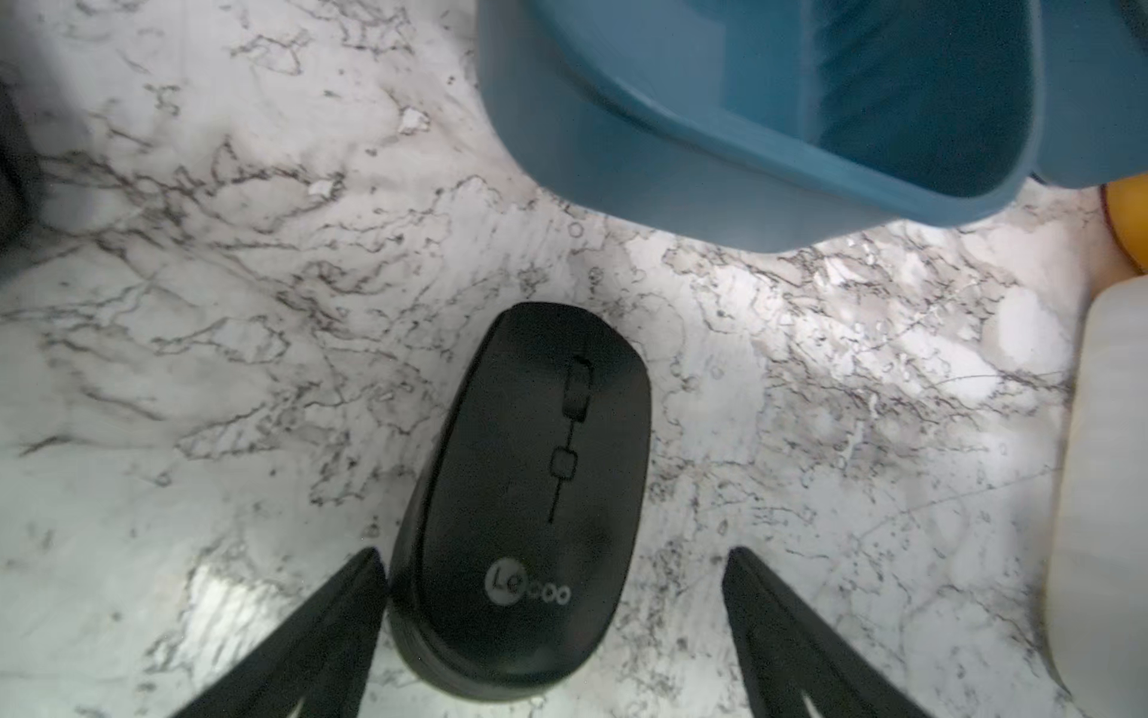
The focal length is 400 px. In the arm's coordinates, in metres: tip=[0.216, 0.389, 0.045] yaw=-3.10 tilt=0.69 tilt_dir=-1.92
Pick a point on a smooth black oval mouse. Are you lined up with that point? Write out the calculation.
Smooth black oval mouse: pixel (520, 592)
Spot straight below the gripper: (564, 580)
Gap right in the picture ≈ -0.011 m
Gap up in the picture ≈ 0.000 m
Picture right, in the arm's axes = (cos(yaw), sin(yaw)) = (cos(-3.10), sin(-3.10)) = (-0.999, -0.042)
Picture up, in the arm's axes = (-sin(yaw), cos(yaw)) = (0.042, -0.999)
Move = gap right × picture right + gap up × picture up = -0.011 × (-0.999, -0.042) + 0.000 × (0.042, -0.999) = (0.011, 0.000) m
New position = tip + move = (0.216, 0.389) + (0.011, 0.000) = (0.227, 0.389) m
Length of the move = √(0.011² + 0.000²) = 0.011 m
Lined up (within 0.02 m)? 0.011 < 0.02, so yes
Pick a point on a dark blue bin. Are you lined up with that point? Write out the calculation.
Dark blue bin: pixel (739, 133)
Spot straight below the gripper: (564, 580)
Gap right in the picture ≈ 0.023 m
Gap up in the picture ≈ 0.087 m
Picture right, in the arm's axes = (cos(yaw), sin(yaw)) = (cos(-3.10), sin(-3.10)) = (-0.999, -0.042)
Picture up, in the arm's axes = (-sin(yaw), cos(yaw)) = (0.042, -0.999)
Move = gap right × picture right + gap up × picture up = 0.023 × (-0.999, -0.042) + 0.087 × (0.042, -0.999) = (-0.019, -0.088) m
New position = tip + move = (0.216, 0.389) + (-0.019, -0.088) = (0.197, 0.301) m
Length of the move = √((-0.019)² + (-0.088)²) = 0.090 m
Lined up (within 0.02 m)? 0.090 ≥ 0.02, so no
